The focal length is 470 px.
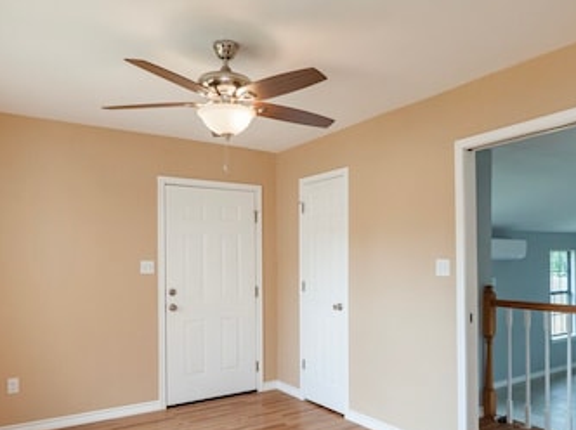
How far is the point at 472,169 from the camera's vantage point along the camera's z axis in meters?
3.05

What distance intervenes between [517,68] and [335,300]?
230cm

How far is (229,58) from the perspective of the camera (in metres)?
2.62

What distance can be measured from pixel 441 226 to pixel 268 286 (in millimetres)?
2231

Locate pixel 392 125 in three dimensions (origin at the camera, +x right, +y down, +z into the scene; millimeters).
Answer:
(814, -662, 3618)

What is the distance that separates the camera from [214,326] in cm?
456

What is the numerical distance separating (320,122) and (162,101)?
4.60 ft

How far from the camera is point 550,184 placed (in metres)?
5.03

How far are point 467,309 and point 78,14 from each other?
265 centimetres

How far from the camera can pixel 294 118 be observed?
2617 mm

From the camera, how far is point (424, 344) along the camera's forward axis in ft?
10.5

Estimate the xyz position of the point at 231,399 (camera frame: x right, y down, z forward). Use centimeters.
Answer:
(-53, 179, 447)

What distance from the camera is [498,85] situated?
9.34ft

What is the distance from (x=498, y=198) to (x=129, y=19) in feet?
14.4

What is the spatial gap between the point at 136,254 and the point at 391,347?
7.70ft

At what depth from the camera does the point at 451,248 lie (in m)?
3.04

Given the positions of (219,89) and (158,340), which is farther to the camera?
(158,340)

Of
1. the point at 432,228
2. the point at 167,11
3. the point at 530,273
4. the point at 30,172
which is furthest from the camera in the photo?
the point at 530,273

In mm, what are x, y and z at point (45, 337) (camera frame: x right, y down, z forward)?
(-1902, 995, 3886)

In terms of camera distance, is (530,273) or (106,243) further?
(530,273)

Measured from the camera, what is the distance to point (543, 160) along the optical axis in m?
4.34

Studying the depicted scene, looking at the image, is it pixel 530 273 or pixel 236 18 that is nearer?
pixel 236 18

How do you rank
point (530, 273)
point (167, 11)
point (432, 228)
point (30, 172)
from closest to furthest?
point (167, 11)
point (432, 228)
point (30, 172)
point (530, 273)
